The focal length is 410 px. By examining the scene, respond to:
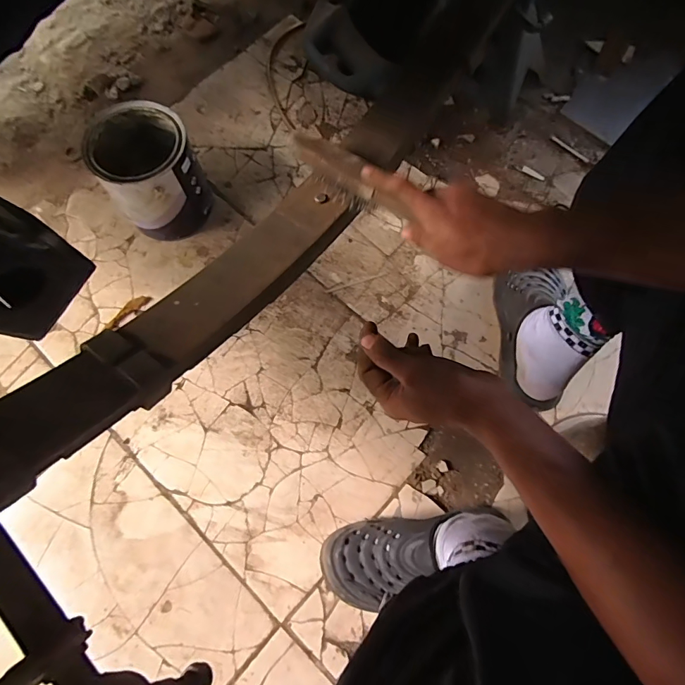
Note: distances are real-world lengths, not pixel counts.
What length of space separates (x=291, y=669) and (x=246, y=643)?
0.069m

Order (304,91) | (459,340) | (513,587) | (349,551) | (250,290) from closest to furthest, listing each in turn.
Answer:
(513,587) → (250,290) → (349,551) → (459,340) → (304,91)

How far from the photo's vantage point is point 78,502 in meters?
0.603

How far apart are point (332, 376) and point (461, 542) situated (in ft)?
0.976

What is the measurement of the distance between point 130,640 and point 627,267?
28.89 inches

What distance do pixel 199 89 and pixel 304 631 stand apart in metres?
0.958

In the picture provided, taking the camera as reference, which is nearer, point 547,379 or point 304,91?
point 547,379

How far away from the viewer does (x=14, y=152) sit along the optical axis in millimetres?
769

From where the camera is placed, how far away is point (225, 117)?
79.9cm

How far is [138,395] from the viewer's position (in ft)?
1.113

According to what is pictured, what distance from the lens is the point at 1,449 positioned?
0.280m

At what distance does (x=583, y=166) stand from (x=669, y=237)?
538 mm

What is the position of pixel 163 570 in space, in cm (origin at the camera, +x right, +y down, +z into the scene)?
(-25.1, 32.0, 57.9)

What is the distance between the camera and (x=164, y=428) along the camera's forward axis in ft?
2.086

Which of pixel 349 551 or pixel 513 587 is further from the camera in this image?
pixel 349 551

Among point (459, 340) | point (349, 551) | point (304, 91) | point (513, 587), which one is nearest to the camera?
point (513, 587)

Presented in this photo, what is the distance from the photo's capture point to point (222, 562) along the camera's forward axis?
58.5cm

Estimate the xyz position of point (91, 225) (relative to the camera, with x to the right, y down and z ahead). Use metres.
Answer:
(-0.442, -0.205, 0.725)

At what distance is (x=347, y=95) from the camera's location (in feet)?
2.663

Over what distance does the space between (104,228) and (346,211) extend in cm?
49.7

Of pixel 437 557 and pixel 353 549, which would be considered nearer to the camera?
pixel 437 557

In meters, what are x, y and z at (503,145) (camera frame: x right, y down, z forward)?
(0.313, -0.383, 0.802)

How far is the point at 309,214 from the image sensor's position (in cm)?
46.4
